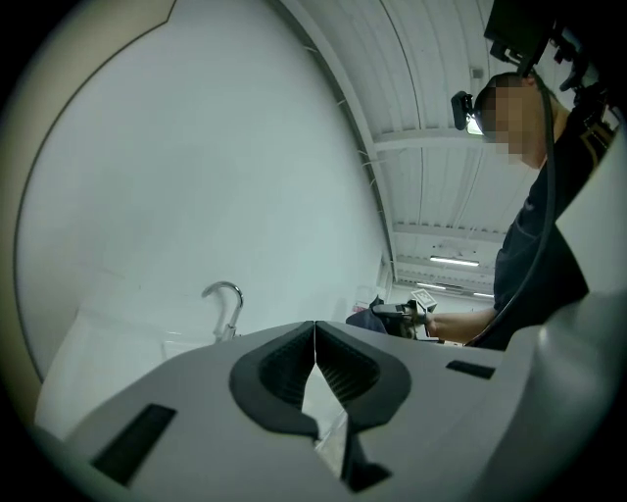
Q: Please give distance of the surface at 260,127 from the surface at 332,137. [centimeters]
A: approx. 74.0 centimeters
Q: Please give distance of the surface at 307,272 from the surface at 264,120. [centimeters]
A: approx. 87.0 centimeters
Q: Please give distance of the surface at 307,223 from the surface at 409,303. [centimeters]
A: approx. 68.7 centimeters
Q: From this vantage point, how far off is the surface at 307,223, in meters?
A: approx. 0.888 meters
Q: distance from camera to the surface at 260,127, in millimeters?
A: approx. 543 millimeters
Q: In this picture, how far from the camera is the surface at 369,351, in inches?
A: approx. 2.5 inches
